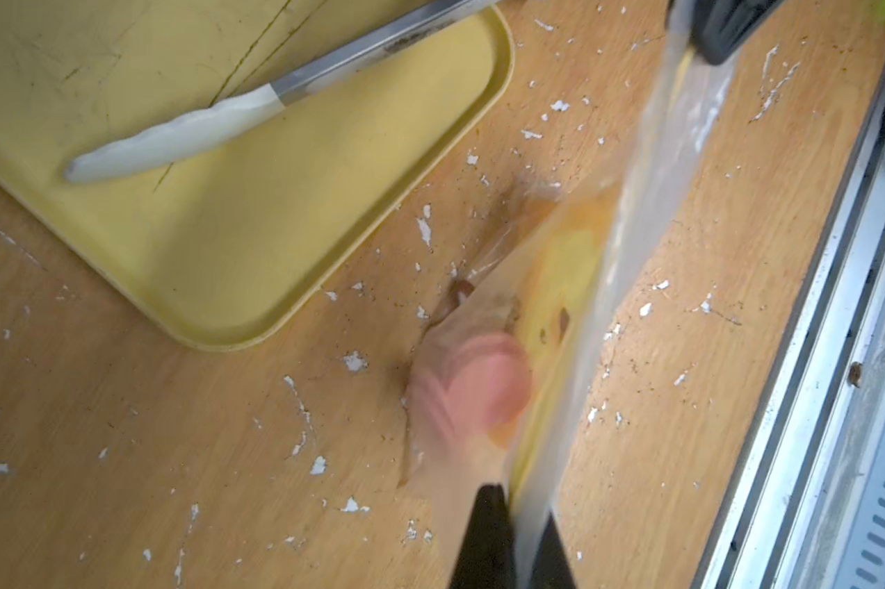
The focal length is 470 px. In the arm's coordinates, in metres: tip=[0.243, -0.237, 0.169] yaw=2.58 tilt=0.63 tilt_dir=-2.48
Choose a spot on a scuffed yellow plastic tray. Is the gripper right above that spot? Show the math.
Scuffed yellow plastic tray: at (1, 3)
Going straight down, the gripper lands at: (431, 383)
Offset right in the image ≈ -0.195 m
Offset up in the image ≈ 0.166 m
Image right, in the arm's axes = (cos(yaw), sin(yaw)) = (cos(2.58), sin(2.58)) = (-0.846, 0.533)
Image up, in the arm's axes = (-sin(yaw), cos(yaw)) = (-0.533, -0.846)
Move = offset right · image right + offset up · image up = -0.195 · (-0.846, 0.533) + 0.166 · (-0.533, -0.846) = (0.076, -0.244) m
New position = tip + move = (0.243, -0.237) + (0.076, -0.244) = (0.319, -0.481) m
Distance to move = √(0.076² + (-0.244)²) = 0.256 m
Lined up (within 0.02 m)? 0.256 ≥ 0.02, so no
